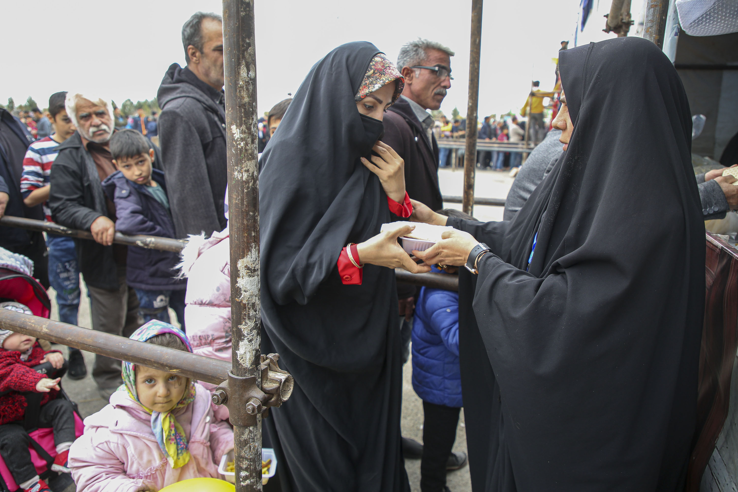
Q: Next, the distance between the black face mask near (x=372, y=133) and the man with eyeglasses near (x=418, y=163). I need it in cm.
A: 87.4 centimeters
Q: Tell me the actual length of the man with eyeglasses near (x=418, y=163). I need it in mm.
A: 1736 millimeters
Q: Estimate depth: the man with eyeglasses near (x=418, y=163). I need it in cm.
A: 236.8 centimeters
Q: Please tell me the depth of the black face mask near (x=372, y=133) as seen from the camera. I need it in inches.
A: 59.6 inches
